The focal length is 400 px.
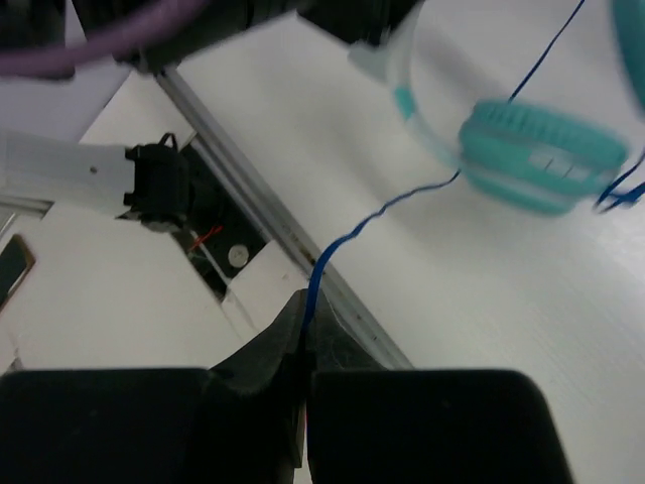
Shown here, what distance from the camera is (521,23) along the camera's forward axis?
40.1 cm

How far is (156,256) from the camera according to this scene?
1.871ft

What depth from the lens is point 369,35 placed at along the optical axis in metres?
0.203

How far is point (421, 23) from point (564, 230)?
272 mm

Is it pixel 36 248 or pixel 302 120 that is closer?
pixel 302 120

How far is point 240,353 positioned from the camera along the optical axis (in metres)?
0.087

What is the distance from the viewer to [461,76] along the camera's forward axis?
1.381 feet

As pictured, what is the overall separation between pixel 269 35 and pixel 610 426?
1.874ft

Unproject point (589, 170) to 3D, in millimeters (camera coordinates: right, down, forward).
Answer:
(140, -39, 209)

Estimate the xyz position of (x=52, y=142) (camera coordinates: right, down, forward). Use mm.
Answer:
(-239, -90, 347)

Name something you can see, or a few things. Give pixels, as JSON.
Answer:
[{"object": "thin blue cable", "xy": [388, 202]}]

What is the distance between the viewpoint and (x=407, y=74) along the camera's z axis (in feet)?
0.931

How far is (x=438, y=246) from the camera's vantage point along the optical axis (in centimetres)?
41.4

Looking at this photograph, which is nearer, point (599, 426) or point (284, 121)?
point (599, 426)

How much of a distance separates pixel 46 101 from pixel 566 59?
68.2 centimetres

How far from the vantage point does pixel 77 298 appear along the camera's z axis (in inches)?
24.69

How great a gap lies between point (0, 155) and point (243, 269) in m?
0.266

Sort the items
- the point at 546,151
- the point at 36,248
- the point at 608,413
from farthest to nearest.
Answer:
the point at 36,248 > the point at 608,413 > the point at 546,151
